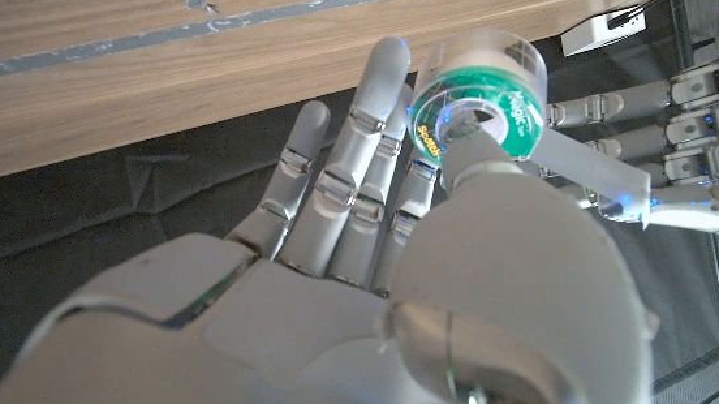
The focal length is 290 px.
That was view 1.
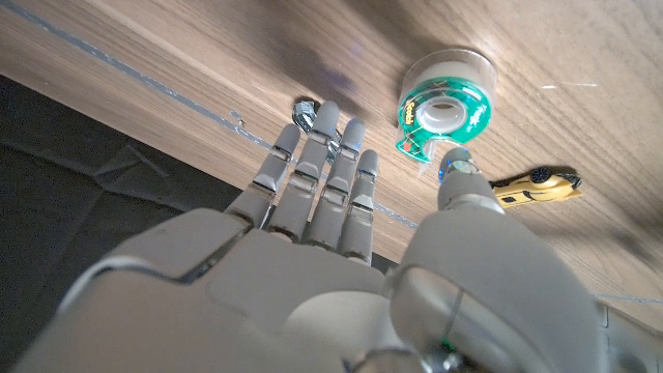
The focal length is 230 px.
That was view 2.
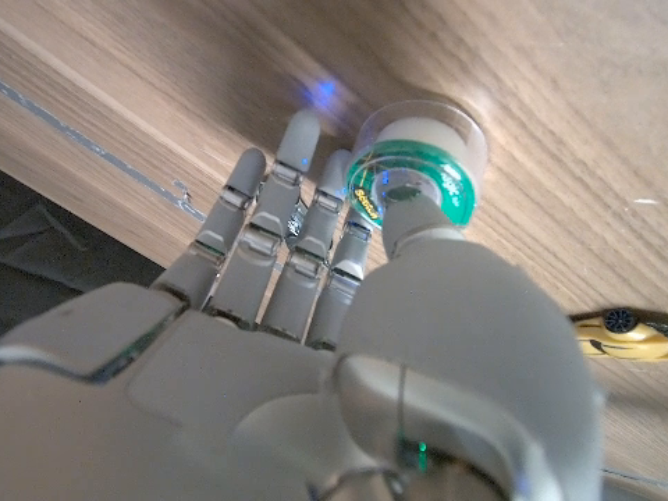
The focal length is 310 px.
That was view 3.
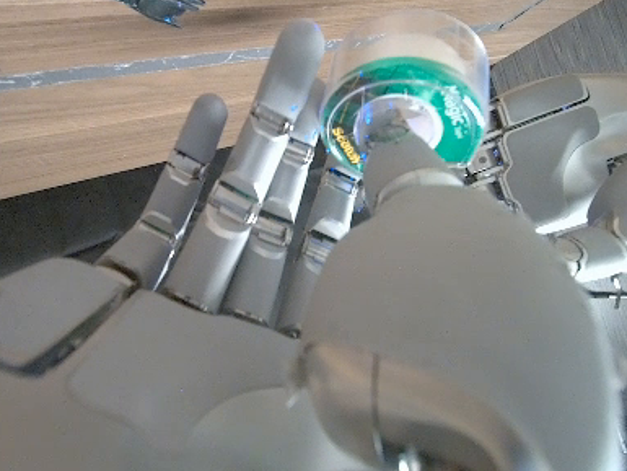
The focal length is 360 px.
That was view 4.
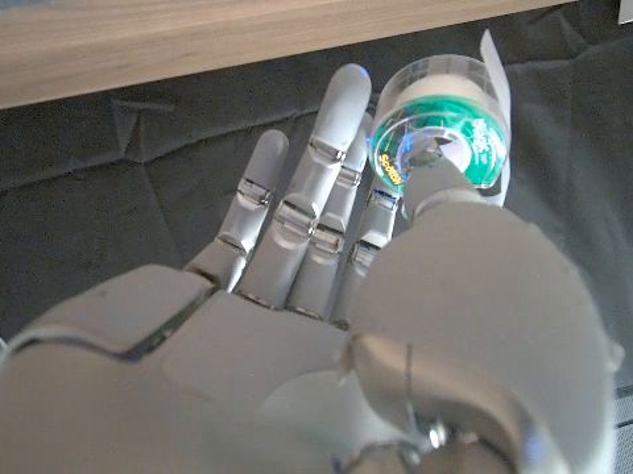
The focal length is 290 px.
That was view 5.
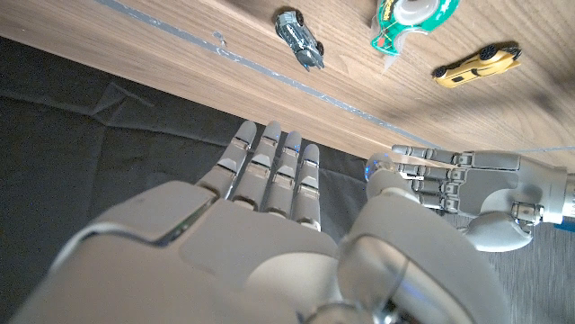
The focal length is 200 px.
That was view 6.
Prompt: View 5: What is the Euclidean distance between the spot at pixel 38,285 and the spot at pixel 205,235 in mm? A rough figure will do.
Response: 322 millimeters

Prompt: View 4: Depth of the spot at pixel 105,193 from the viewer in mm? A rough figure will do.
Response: 498 millimeters

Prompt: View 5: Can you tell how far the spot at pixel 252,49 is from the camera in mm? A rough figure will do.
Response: 410 millimeters

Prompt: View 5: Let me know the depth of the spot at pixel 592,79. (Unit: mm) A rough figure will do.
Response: 542 millimeters

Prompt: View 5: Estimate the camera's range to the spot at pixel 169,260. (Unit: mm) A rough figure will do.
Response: 560 millimeters

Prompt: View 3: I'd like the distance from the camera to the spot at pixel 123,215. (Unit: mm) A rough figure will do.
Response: 361 millimeters

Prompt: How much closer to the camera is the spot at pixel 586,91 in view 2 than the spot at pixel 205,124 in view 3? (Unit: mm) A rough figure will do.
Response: 52 millimeters

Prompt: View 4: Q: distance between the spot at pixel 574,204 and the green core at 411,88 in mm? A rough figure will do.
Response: 189 millimeters

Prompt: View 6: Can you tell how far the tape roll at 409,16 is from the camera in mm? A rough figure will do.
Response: 162 millimeters

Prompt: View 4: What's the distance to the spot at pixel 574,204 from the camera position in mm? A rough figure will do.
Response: 246 millimeters

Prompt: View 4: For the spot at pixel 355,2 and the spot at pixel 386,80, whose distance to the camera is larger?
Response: the spot at pixel 355,2

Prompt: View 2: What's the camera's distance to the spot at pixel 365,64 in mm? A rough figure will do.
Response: 161 millimeters

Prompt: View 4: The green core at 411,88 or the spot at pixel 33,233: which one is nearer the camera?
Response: the green core at 411,88

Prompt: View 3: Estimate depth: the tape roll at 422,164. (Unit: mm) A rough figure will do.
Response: 112 millimeters

